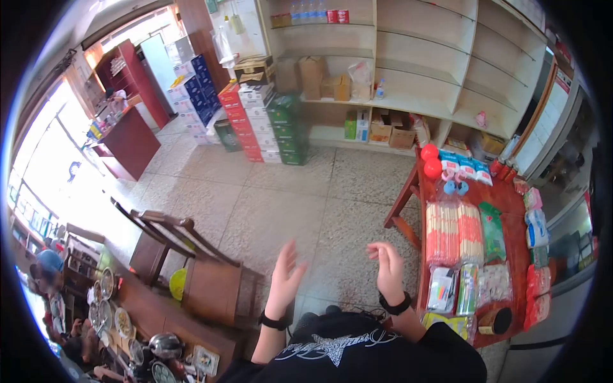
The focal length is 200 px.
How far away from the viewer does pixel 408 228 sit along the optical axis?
131.0 centimetres

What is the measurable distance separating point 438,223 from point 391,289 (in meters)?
0.413

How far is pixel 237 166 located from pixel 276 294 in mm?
1917

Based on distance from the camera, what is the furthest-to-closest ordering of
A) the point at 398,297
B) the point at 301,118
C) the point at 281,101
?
1. the point at 301,118
2. the point at 281,101
3. the point at 398,297

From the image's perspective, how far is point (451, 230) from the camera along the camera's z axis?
55.0 cm

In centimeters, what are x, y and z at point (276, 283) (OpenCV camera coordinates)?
(-5.6, 17.2, 33.7)

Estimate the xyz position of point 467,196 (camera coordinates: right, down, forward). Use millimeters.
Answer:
(748, 24, 686)

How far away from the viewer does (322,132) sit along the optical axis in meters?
1.954

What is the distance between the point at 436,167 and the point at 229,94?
1.509 metres

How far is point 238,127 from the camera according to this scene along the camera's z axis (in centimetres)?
165.8

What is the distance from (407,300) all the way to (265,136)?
65.61 inches

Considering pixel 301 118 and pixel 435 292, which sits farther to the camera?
pixel 301 118

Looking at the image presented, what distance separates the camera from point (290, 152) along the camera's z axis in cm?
181.2

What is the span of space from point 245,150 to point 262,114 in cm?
60.9

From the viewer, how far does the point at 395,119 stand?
5.357 feet

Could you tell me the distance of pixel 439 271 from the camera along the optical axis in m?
0.515

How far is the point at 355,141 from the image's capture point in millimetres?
1879

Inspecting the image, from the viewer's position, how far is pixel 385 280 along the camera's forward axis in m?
0.323

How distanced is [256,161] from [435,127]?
186.9 cm

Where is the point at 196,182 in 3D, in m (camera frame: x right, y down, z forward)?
(-1.278, -0.109, 2.021)

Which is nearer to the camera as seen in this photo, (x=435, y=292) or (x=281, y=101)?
(x=435, y=292)

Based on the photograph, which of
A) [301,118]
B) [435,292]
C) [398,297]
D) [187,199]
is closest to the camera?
[398,297]
